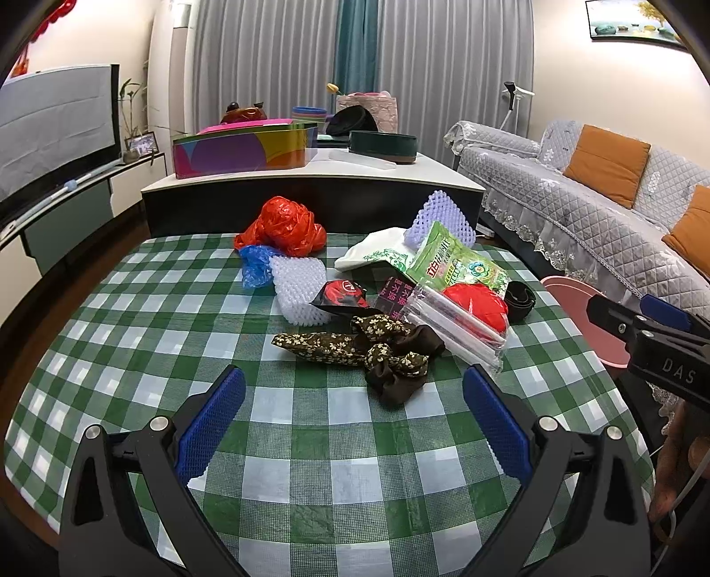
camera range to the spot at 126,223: 121 centimetres.
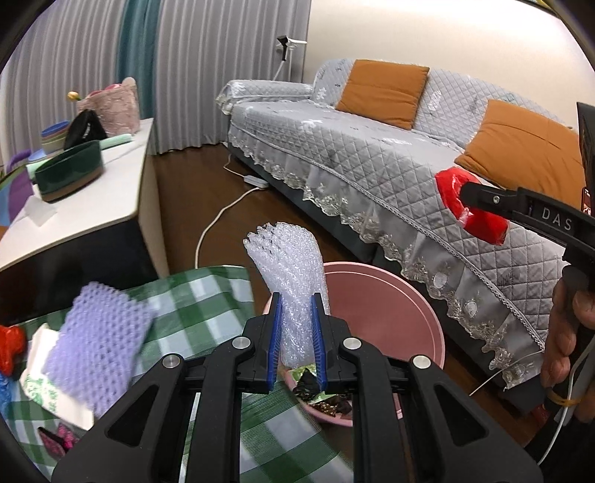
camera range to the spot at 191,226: 87 centimetres.
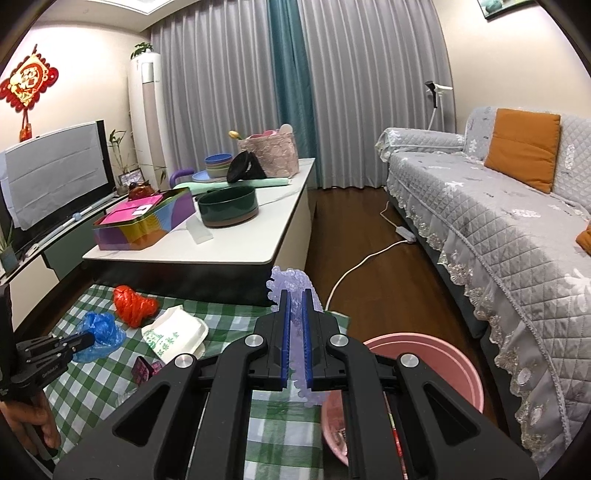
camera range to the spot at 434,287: 79 centimetres.
